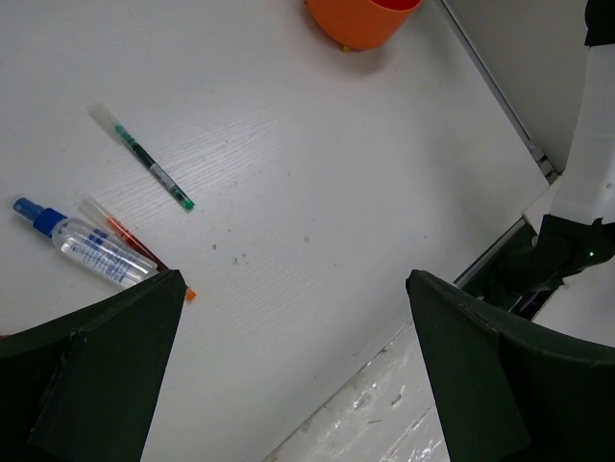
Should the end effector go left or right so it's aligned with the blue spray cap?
left

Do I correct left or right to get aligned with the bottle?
left

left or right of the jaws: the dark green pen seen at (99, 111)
left

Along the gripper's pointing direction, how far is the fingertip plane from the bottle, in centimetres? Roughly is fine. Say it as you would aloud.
twelve centimetres

